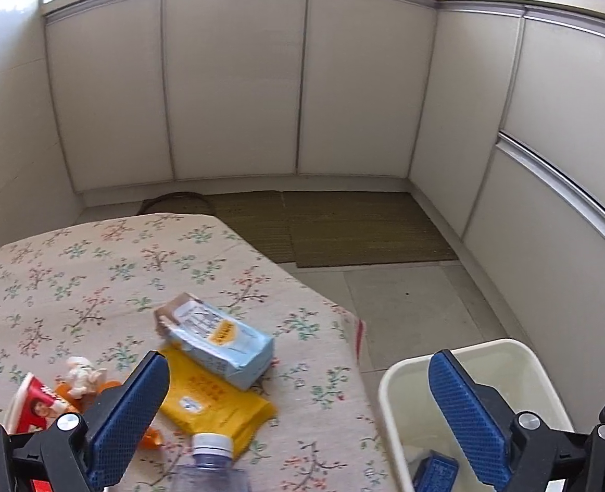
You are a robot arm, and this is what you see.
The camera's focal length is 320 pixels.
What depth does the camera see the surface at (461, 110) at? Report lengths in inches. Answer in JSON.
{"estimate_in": 29.2}
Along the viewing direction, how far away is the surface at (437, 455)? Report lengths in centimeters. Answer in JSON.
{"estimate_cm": 40.8}
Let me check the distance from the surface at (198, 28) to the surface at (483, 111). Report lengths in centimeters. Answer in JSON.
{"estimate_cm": 77.8}
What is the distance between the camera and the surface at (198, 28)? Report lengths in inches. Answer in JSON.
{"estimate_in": 27.8}
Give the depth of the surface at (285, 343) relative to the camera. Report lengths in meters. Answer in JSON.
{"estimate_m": 0.325}
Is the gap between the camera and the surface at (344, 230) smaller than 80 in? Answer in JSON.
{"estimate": true}
